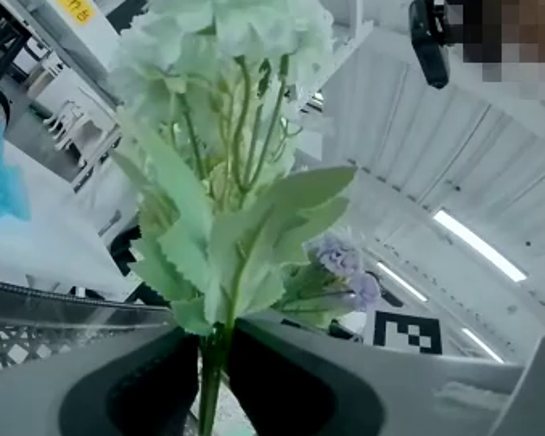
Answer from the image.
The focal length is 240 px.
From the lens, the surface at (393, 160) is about 2.74 m away.
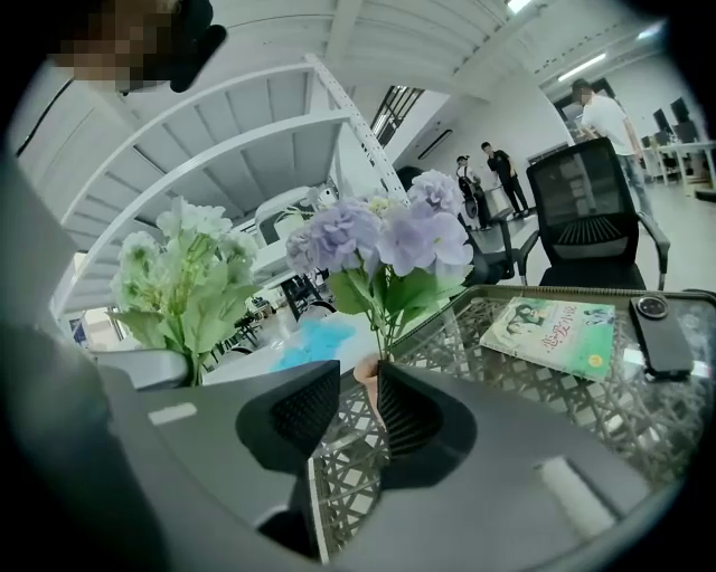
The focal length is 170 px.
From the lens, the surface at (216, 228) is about 0.14 m away.
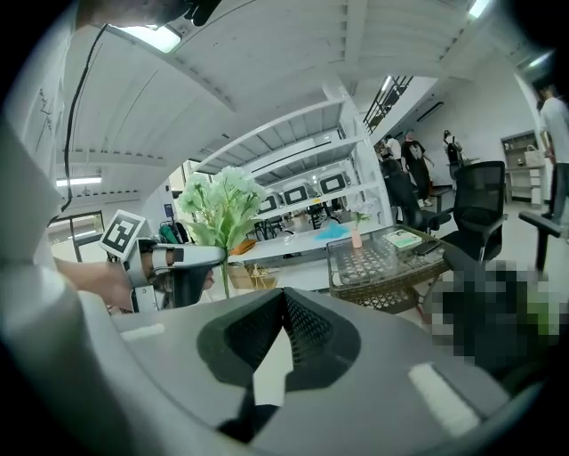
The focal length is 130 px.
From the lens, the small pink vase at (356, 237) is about 0.80 m away.
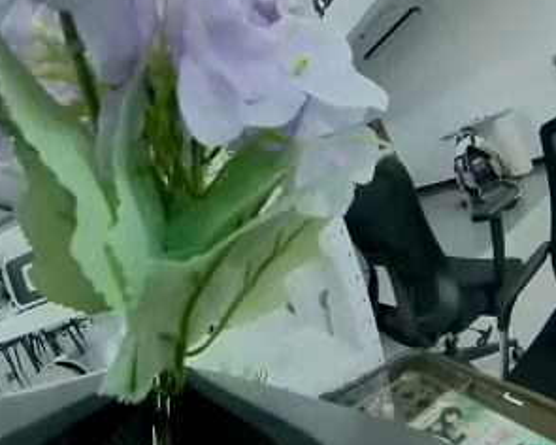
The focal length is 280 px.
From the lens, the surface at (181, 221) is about 0.08 m away.
